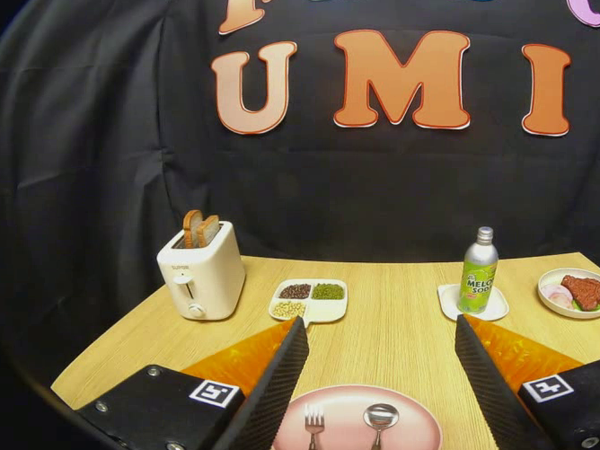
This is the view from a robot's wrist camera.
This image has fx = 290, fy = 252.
Query: Between the point at (544, 388) and the bowl near (577, 291), how far is it?
Result: Straight line: 23.2 inches.
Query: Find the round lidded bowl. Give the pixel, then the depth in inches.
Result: I can't answer that: there isn't a round lidded bowl in the photo.
Query: Point to the small white coaster, then give the depth in inches.
Result: (451, 304), 19.8 inches
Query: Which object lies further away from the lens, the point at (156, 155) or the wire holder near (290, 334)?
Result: I can't tell, because I don't see any wire holder.
Query: Point to a wooden table, then give the depth in inches.
Result: (390, 343), 17.3 inches
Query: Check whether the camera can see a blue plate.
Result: no
